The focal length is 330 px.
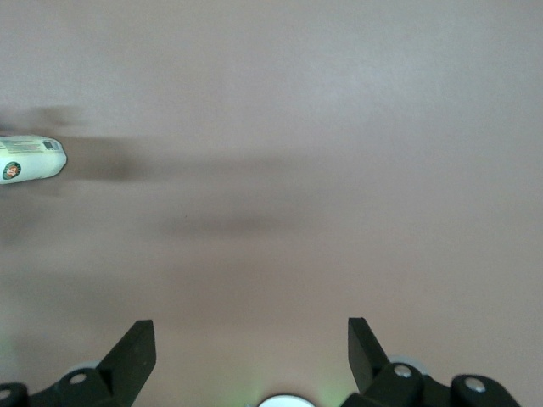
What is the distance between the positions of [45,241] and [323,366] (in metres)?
0.60

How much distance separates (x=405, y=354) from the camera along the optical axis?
0.62 metres

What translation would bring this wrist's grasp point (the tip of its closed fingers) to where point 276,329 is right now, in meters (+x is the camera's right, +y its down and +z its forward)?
(0.016, 0.183, 0.474)

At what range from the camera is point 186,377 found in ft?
2.27

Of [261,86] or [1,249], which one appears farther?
[1,249]

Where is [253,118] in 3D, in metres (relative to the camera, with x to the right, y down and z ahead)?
(-0.033, -0.142, 0.537)

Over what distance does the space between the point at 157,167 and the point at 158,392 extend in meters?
0.50

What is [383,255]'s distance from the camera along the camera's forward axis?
57.5cm

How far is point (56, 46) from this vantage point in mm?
538

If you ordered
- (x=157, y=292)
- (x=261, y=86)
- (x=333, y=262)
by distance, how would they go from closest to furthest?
(x=261, y=86) → (x=333, y=262) → (x=157, y=292)

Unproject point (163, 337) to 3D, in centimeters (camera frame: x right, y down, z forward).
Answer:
(-22.6, 27.2, 67.1)

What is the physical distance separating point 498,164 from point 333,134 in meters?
0.27

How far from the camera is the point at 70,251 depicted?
0.64 metres

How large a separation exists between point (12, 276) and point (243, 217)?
0.51m

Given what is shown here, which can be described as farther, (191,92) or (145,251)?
(145,251)

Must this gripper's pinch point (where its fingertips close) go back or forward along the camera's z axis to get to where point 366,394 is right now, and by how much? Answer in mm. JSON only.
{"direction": "back", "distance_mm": 71}

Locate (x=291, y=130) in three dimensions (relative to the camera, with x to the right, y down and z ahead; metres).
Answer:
(0.029, -0.122, 0.535)

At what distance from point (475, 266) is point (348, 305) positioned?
23.0 centimetres

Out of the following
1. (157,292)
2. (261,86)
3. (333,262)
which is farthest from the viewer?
(157,292)

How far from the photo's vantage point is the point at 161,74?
1.748ft

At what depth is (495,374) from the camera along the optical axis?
0.61 meters

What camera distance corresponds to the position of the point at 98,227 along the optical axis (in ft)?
2.03

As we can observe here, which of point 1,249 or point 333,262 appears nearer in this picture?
point 333,262

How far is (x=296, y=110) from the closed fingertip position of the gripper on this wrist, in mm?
422

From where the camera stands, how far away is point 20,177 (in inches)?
19.85

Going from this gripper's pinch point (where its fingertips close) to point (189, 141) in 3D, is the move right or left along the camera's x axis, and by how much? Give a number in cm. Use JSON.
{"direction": "left", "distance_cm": 13.2}

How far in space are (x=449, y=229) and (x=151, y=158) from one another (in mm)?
525
